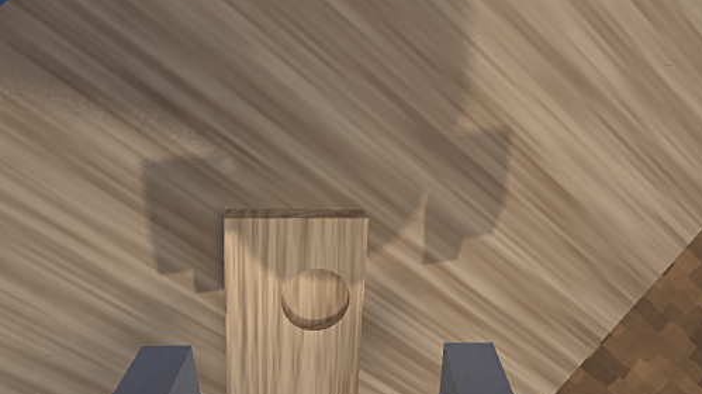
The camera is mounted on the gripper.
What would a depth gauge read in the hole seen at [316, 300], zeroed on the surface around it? 0.2 inches
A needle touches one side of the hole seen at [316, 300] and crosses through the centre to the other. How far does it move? 1.0 inches
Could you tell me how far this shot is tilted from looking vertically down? 18°
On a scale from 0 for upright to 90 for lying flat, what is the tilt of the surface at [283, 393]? 90°
